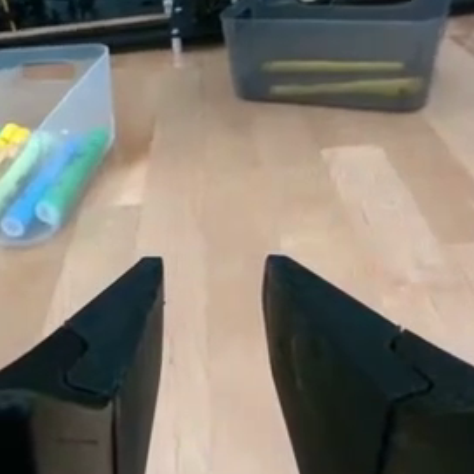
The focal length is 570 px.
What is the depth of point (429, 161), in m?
0.42
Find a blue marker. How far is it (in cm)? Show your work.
Location: (18, 216)
Edge pixels: (7, 233), (72, 136)
Apparent size = sqrt((72 - 7)^2 + (233 - 136)^2) = 117 px
Real size ≈ 8.7 cm
Distance = focal length * real size / apparent size = 570 * 8.7 / 117 = 42.4 cm
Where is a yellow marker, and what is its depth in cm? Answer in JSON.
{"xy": [363, 88], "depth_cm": 50.2}
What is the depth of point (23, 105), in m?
0.55
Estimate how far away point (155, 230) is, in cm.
38.8
